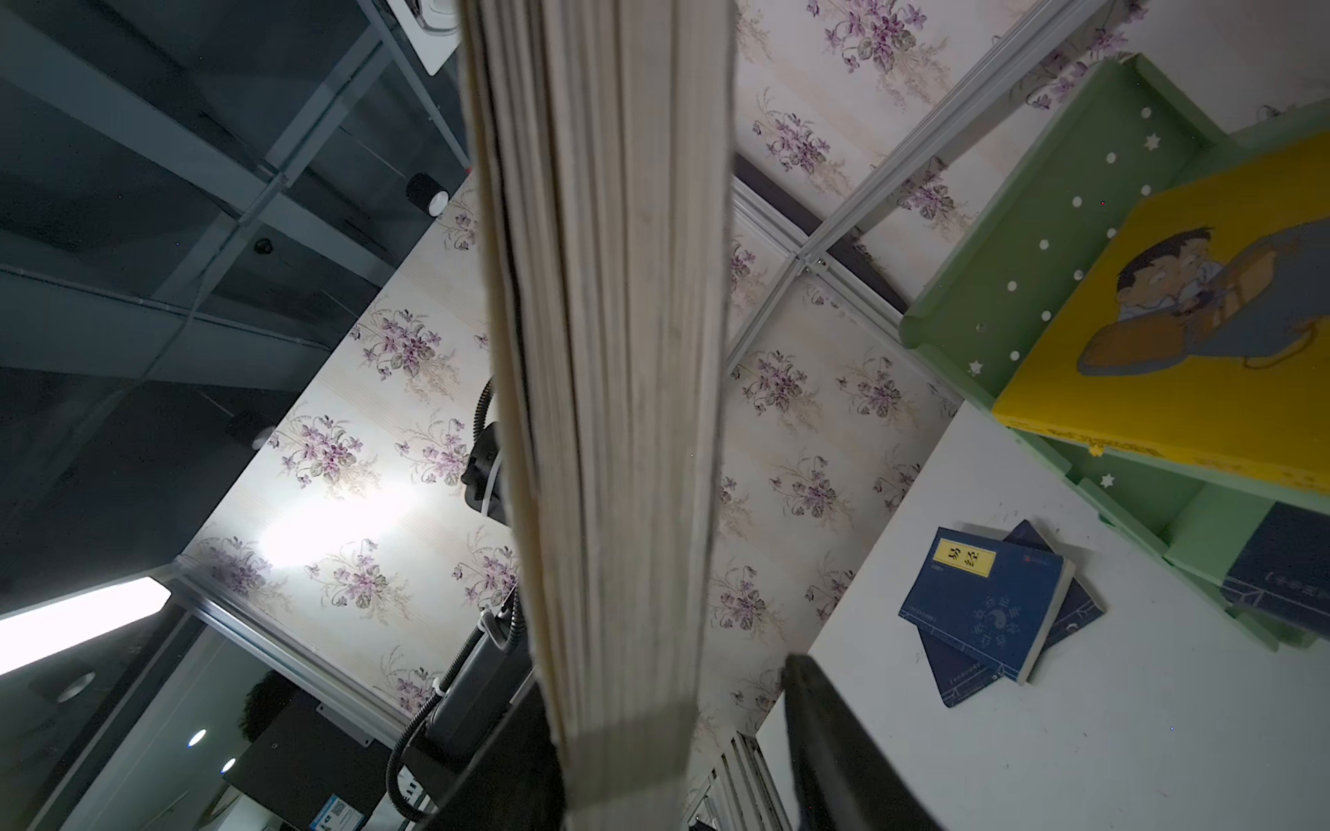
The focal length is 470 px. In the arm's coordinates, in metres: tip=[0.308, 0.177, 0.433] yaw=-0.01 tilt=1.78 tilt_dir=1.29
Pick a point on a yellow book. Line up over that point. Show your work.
Yellow book: at (1186, 345)
Where the gripper would land: below the image
Error right in the image ~ 0.185 m
Error up in the image ~ 0.113 m
Image right, in the arm's axes = (cos(yaw), sin(yaw)) = (cos(-0.01), sin(-0.01)) = (1.000, -0.010)
Image up, in the arm's axes = (-sin(yaw), cos(yaw)) = (0.010, 1.000)
Move = error right * image right + error up * image up = 0.185 * (1.000, -0.010) + 0.113 * (0.010, 1.000) = (0.186, 0.111) m
Target = tip + move = (0.308, 0.177) + (0.186, 0.111) = (0.494, 0.288) m
Distance to move = sqrt(0.186**2 + 0.111**2) = 0.217 m
Lined up to begin with (within 0.02 m)? 0.217 >= 0.02, so no
